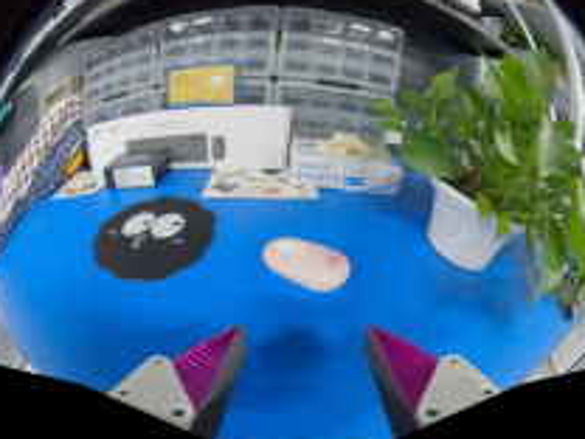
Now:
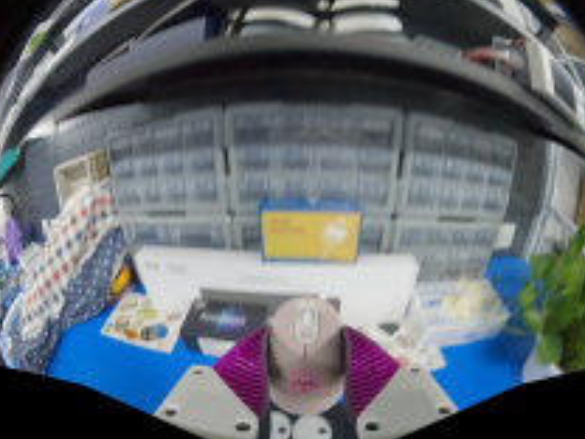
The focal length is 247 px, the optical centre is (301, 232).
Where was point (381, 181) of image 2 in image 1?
[261, 51]
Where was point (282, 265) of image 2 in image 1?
[181, 110]
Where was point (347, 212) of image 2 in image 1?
[226, 64]
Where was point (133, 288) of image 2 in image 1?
[83, 169]
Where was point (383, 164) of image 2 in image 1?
[263, 40]
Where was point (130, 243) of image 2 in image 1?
[87, 128]
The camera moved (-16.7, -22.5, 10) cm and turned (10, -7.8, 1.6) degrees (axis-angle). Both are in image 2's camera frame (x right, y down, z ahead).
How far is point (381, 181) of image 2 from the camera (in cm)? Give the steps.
In image 1: (261, 51)
Lens distortion: too large to triangulate
Depth by eye: about 39.3 cm
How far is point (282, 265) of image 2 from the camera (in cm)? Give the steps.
In image 1: (181, 110)
Lens distortion: too large to triangulate
Depth by eye: about 39.5 cm
